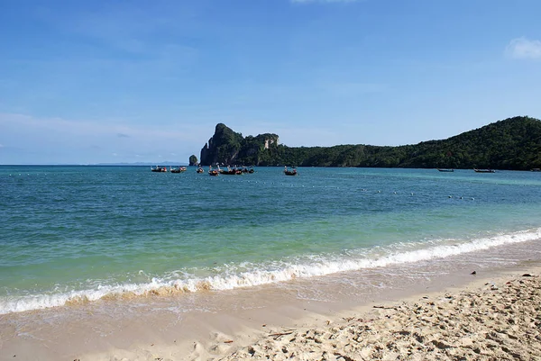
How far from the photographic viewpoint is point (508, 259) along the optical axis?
1134 centimetres

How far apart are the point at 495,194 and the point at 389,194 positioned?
11458mm

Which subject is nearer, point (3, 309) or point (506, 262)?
point (3, 309)

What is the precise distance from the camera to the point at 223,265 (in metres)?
10.2

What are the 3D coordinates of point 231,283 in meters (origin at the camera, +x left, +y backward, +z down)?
(1.01, -8.74, 2.65)

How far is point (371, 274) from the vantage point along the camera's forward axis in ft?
31.8

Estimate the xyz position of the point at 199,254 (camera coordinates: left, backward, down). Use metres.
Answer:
(2.42, -11.58, 2.53)

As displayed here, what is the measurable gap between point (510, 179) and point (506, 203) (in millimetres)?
49204

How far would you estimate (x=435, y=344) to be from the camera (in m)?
5.07

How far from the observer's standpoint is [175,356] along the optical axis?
518 cm

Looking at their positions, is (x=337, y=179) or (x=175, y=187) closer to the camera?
(x=175, y=187)

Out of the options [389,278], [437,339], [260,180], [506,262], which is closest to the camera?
[437,339]

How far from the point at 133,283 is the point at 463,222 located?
1745 centimetres

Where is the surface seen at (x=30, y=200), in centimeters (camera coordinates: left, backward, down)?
(2077, -2927, 171)

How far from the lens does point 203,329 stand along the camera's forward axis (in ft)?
20.0

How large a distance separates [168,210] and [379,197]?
70.0ft

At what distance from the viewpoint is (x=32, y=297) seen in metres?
7.59

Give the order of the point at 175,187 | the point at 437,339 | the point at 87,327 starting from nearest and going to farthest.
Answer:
the point at 437,339 < the point at 87,327 < the point at 175,187

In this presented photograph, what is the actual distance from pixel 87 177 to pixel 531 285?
86.2 meters

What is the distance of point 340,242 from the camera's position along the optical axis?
13.5m

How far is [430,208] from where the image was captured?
83.9ft

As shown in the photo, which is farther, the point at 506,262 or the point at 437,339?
the point at 506,262

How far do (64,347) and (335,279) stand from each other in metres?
6.29
